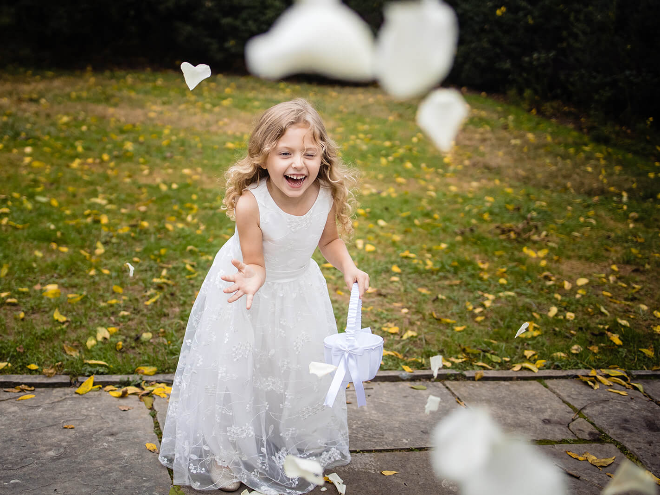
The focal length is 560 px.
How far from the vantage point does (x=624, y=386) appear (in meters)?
2.91

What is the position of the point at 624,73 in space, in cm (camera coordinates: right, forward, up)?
(398, 753, 236)

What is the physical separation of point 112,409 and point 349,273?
4.14 feet

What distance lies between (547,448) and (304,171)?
5.21 feet

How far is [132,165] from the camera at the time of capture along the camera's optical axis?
234 inches

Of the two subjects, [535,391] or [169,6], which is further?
[169,6]

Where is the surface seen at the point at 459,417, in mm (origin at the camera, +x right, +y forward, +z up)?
(170, 734, -224)

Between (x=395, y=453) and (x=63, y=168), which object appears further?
(x=63, y=168)

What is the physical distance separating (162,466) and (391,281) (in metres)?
2.22

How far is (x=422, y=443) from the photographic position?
237 centimetres

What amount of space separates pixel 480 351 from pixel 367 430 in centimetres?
102

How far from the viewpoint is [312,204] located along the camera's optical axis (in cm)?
210

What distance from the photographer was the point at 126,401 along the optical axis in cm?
252

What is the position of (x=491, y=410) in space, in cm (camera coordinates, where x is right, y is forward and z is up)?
(77, 266, -78)

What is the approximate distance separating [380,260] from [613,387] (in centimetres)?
187

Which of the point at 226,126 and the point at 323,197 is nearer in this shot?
the point at 323,197

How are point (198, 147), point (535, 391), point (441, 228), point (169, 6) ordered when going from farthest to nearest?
point (169, 6), point (198, 147), point (441, 228), point (535, 391)

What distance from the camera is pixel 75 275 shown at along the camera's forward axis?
3651 millimetres

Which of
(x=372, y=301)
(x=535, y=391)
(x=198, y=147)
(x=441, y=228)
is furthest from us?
(x=198, y=147)

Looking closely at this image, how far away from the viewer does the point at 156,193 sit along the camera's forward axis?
5.22 m

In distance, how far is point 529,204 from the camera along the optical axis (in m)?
5.57

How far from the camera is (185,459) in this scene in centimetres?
202

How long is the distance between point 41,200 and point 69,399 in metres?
2.82
